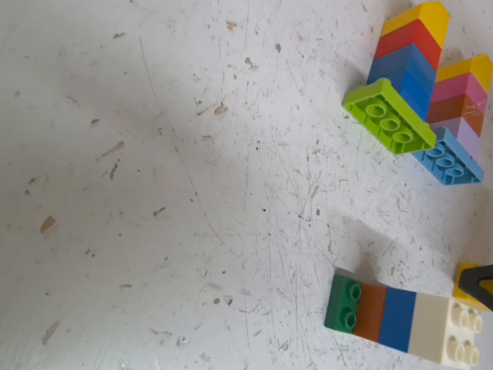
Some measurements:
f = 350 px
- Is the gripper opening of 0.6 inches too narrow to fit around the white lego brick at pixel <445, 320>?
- Yes.
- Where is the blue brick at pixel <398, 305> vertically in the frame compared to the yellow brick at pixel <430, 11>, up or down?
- Down.
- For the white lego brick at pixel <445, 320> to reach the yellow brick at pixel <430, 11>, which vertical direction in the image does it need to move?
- Up.
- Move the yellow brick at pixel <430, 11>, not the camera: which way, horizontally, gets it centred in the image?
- Left.
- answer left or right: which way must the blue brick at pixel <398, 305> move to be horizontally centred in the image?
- Left.
